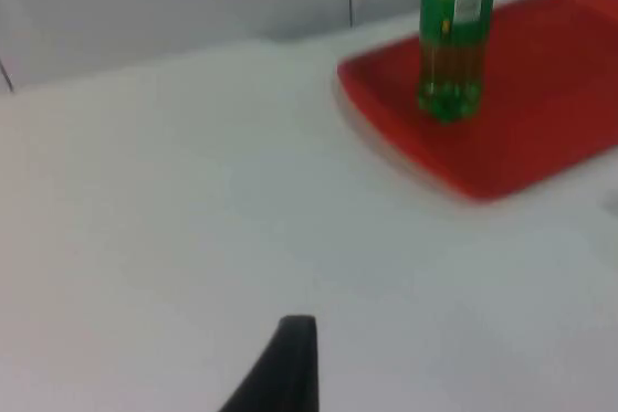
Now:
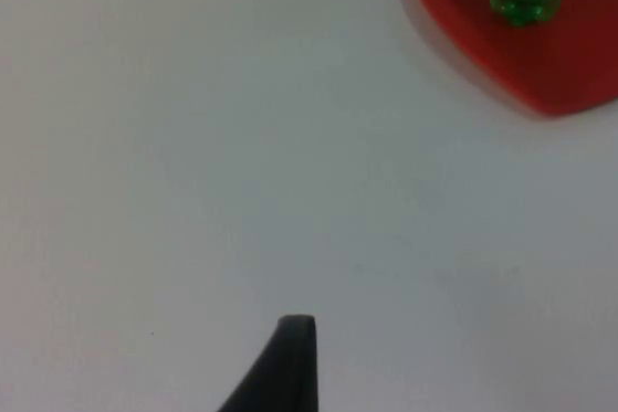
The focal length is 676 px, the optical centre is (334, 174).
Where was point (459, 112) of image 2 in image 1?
[398, 208]
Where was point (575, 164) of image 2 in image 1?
[508, 249]
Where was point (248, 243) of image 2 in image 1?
[204, 356]
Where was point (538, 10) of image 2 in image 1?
[462, 107]
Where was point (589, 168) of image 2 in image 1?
[521, 252]
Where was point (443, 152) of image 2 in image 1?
[386, 248]
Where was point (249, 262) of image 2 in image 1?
[206, 375]
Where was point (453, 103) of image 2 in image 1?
[392, 200]
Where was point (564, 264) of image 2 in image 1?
[506, 347]
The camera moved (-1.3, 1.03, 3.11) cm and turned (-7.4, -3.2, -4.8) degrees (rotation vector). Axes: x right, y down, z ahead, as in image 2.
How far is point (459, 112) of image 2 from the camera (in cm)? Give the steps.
Same point in image 1: (398, 208)
Lens distortion: small
With the camera's turn undone = (398, 208) rotated by (7.4, 3.2, 4.8) degrees = (437, 127)
Parallax in x = 437 − 459 = -22 px
Pixels from centre = 437 − 334 = 103 px
Depth = (focal length × move right − pixels from centre × move ahead) / parallax = (676 × (-1.3) − 103 × 3.11) / (-22) = (-878.8 − 320.33) / (-22) = -1199.13 / (-22) = 54.5 cm
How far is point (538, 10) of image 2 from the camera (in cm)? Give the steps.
Same point in image 1: (462, 107)
Lens distortion: small
With the camera's turn undone = (462, 107) rotated by (7.4, 3.2, 4.8) degrees = (514, 29)
Parallax in x = 514 − 538 = -24 px
Pixels from centre = 514 − 334 = 180 px
Depth = (focal length × move right − pixels from centre × move ahead) / parallax = (676 × (-1.3) − 180 × 3.11) / (-24) = (-878.8 − 559.8) / (-24) = -1438.6 / (-24) = 59.9 cm
